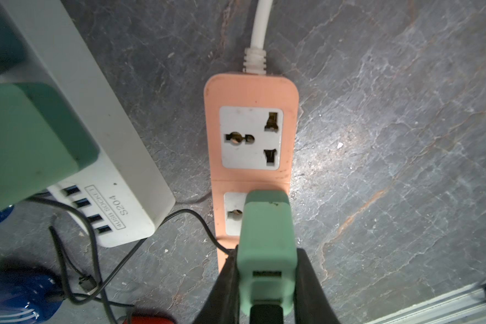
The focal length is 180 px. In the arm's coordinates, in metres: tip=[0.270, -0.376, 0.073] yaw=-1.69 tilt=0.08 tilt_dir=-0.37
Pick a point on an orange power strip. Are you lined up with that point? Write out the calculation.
Orange power strip: pixel (251, 91)
Spot straight below the gripper: (266, 264)
Offset right in the picture ≈ -0.006 m
Offset up in the picture ≈ 0.078 m
Picture right, in the arm's axes = (cos(yaw), sin(yaw)) = (cos(-1.69), sin(-1.69)) = (-0.119, -0.993)
Picture up, in the arm's axes = (-sin(yaw), cos(yaw)) = (0.993, -0.119)
Move = offset right × picture right + offset up × picture up = -0.006 × (-0.119, -0.993) + 0.078 × (0.993, -0.119) = (0.078, -0.003) m
New position = tip + move = (0.270, -0.376) + (0.078, -0.003) = (0.348, -0.379) m
Distance to move = √(0.078² + (-0.003)²) = 0.078 m
Lined up (within 0.02 m)? 0.078 ≥ 0.02, so no
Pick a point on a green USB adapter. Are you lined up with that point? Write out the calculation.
Green USB adapter: pixel (267, 229)
Spot straight below the gripper: (266, 264)
Offset right in the picture ≈ 0.001 m
Offset up in the picture ≈ 0.020 m
Picture right, in the arm's axes = (cos(yaw), sin(yaw)) = (cos(-1.69), sin(-1.69)) = (-0.119, -0.993)
Picture up, in the arm's axes = (-sin(yaw), cos(yaw)) = (0.993, -0.119)
Move = offset right × picture right + offset up × picture up = 0.001 × (-0.119, -0.993) + 0.020 × (0.993, -0.119) = (0.020, -0.003) m
New position = tip + move = (0.270, -0.376) + (0.020, -0.003) = (0.290, -0.379) m
Distance to move = √(0.020² + (-0.003)²) = 0.02022 m
Lined up (within 0.02 m)? 0.02022 ≥ 0.02, so no
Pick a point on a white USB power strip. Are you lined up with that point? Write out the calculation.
White USB power strip: pixel (120, 182)
Spot straight below the gripper: (266, 264)
Offset right in the picture ≈ -0.087 m
Offset up in the picture ≈ 0.030 m
Picture right, in the arm's axes = (cos(yaw), sin(yaw)) = (cos(-1.69), sin(-1.69)) = (-0.119, -0.993)
Picture up, in the arm's axes = (-sin(yaw), cos(yaw)) = (0.993, -0.119)
Move = offset right × picture right + offset up × picture up = -0.087 × (-0.119, -0.993) + 0.030 × (0.993, -0.119) = (0.040, 0.083) m
New position = tip + move = (0.270, -0.376) + (0.040, 0.083) = (0.310, -0.293) m
Distance to move = √(0.040² + 0.083²) = 0.092 m
Lined up (within 0.02 m)? 0.092 ≥ 0.02, so no
